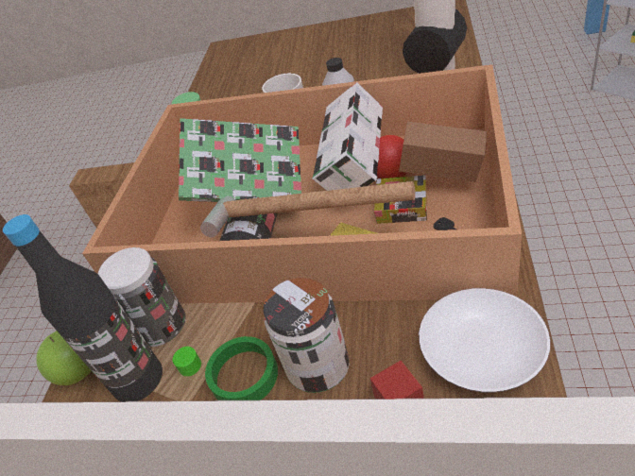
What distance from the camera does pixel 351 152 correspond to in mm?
833

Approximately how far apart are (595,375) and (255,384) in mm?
1211

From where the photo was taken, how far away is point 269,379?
27.84 inches

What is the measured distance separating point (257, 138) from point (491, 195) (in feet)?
1.25

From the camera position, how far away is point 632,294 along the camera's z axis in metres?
1.71

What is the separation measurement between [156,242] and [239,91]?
0.51 m

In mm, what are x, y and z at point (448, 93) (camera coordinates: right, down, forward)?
(226, -249, 972)

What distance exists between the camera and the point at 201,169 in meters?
0.84

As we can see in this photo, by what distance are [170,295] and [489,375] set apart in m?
0.43

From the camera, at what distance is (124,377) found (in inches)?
27.69

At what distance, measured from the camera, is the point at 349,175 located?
33.31 inches

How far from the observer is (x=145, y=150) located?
0.97m

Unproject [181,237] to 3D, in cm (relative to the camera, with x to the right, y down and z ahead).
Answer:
(-23.8, -0.1, 96.3)

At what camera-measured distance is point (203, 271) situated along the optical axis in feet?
2.59

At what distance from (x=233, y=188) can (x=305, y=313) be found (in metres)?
0.30

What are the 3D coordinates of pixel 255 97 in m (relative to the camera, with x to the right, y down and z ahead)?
(-0.115, -0.260, 1.025)

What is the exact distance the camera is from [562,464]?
0.24 m

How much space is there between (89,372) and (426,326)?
1.549ft
